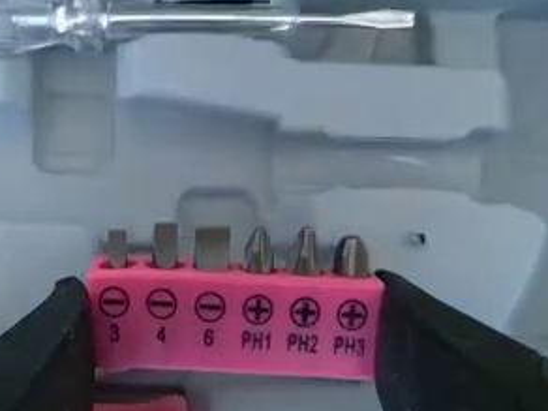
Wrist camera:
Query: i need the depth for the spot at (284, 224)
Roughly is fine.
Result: 14 centimeters.
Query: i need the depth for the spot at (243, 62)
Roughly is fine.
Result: 13 centimeters.
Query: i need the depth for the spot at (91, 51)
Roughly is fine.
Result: 13 centimeters.
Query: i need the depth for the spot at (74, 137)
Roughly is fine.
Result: 13 centimeters.
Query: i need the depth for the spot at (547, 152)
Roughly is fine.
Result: 16 centimeters.
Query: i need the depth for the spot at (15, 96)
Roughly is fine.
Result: 13 centimeters.
